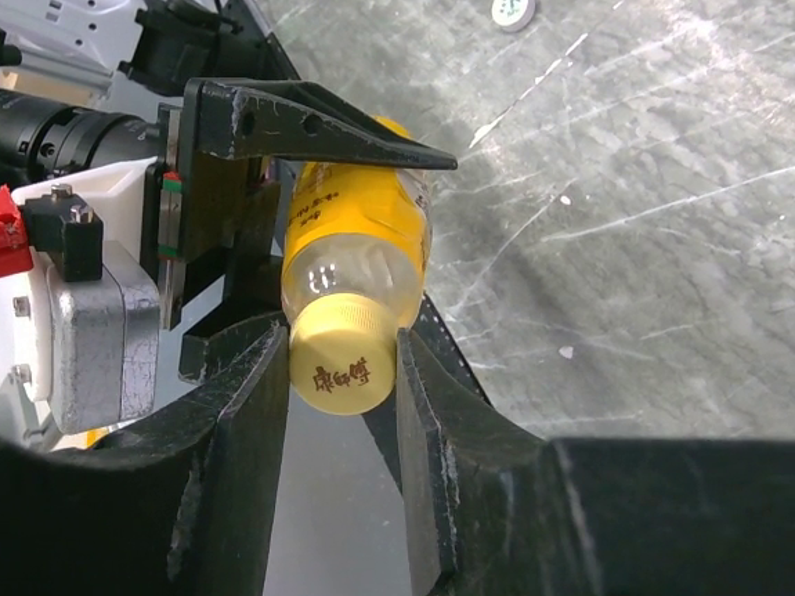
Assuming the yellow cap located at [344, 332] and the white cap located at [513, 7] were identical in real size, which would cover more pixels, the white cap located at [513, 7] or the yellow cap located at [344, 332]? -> the yellow cap
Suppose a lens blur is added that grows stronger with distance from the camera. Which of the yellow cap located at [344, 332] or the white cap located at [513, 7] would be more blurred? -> the white cap
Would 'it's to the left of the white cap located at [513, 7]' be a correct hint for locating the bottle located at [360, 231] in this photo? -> yes
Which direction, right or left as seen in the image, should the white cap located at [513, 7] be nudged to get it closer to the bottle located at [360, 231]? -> left
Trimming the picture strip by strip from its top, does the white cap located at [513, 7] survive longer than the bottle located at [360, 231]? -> no
